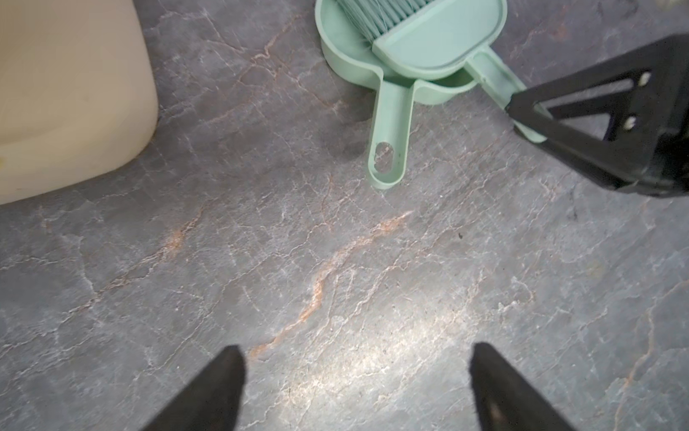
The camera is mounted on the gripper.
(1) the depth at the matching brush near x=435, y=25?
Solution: approx. 22.2 cm
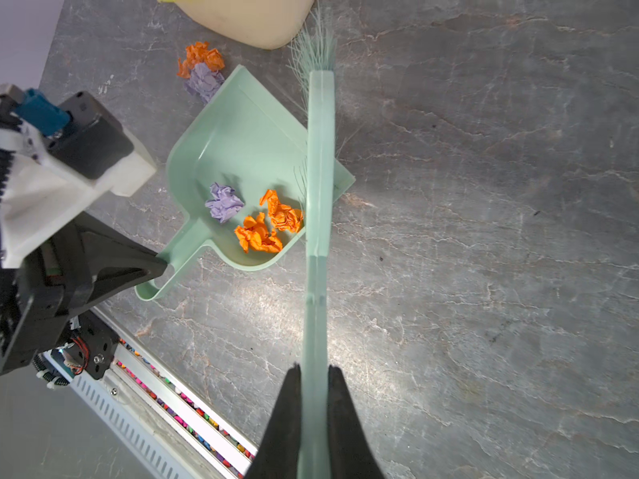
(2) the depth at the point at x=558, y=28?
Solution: approx. 24.0 cm
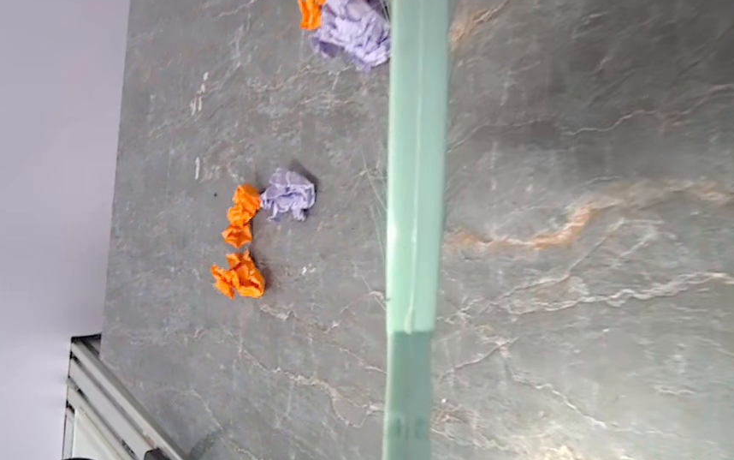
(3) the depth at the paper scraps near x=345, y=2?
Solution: approx. 32.1 cm
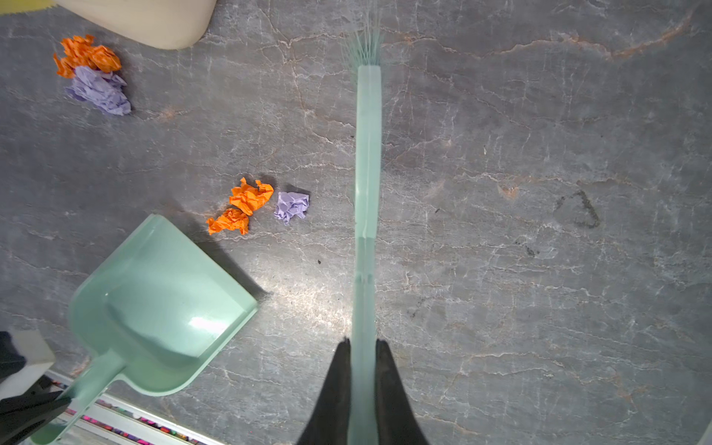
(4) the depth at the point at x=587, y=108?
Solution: approx. 25.2 cm
